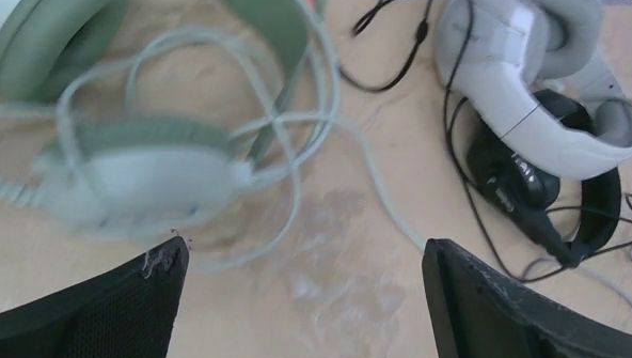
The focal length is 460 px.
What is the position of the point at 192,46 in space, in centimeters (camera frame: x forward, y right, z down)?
(34.0, -9.0, -9.7)

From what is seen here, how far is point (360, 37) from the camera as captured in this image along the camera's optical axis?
40.3cm

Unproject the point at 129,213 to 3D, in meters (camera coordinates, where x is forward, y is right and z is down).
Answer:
(0.226, -0.090, 0.016)

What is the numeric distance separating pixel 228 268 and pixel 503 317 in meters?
0.257

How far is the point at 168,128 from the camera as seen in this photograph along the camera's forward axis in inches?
9.00

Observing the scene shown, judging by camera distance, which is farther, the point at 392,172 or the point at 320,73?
the point at 392,172

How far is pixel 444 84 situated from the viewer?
433 mm

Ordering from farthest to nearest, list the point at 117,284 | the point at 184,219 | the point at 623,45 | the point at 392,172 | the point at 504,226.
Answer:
the point at 623,45
the point at 504,226
the point at 392,172
the point at 184,219
the point at 117,284

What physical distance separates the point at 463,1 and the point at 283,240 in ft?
0.833

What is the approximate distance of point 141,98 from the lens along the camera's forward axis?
0.320 m

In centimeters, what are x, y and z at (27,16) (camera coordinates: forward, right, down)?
(21.4, -13.2, -7.4)

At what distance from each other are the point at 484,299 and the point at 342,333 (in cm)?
26.7

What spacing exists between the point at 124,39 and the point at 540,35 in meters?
0.315

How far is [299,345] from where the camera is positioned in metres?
0.335

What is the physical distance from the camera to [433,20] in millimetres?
440

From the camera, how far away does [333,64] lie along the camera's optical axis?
35.9cm

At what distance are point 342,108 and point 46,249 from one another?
23.3 centimetres

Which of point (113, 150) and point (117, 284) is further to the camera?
point (113, 150)

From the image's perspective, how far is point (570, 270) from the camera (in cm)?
46.2

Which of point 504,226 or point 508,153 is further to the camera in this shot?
point 504,226

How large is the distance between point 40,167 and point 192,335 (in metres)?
0.152

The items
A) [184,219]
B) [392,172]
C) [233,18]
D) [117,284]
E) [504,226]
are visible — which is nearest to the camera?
[117,284]

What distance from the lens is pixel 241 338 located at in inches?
12.60
